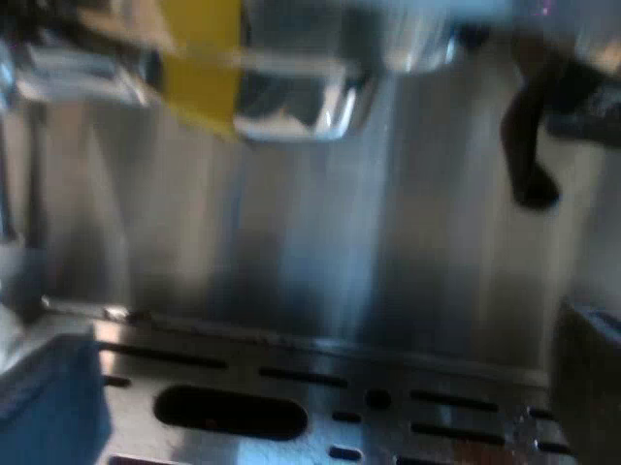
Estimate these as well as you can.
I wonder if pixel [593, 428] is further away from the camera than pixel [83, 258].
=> no
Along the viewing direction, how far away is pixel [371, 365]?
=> It's roughly 24.8 cm from the lens.
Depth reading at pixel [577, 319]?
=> That's 9.7 cm.
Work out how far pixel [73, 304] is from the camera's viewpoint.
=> Approximately 25.4 cm.
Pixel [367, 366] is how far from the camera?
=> 24.7 cm.
